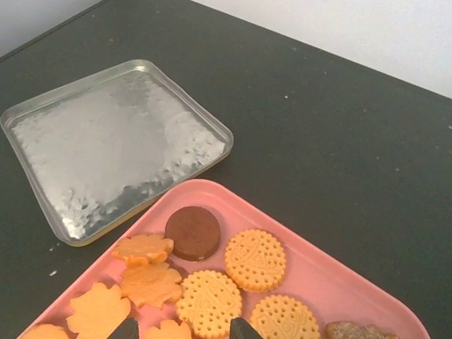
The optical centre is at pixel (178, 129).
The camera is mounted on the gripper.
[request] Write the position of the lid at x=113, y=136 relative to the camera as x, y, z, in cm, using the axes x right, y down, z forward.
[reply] [-6.6, 0.7, 38.8]
